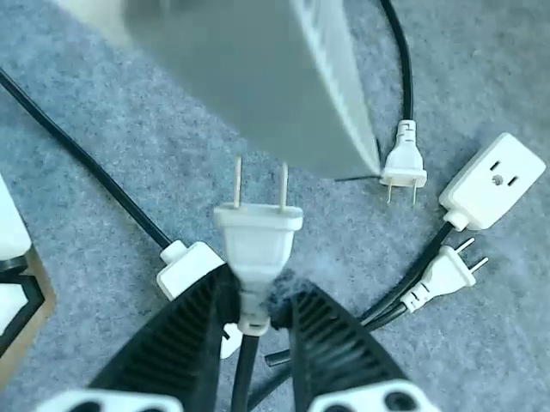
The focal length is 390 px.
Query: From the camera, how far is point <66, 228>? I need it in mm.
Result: 188 millimeters
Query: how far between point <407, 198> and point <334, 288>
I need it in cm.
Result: 6.5 centimeters
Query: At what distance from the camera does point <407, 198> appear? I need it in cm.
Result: 21.6 centimeters
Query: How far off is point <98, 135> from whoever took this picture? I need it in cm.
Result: 20.0 centimeters
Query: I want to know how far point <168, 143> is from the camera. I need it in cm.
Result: 20.3 centimeters
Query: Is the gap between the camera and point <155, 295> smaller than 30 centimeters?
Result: yep
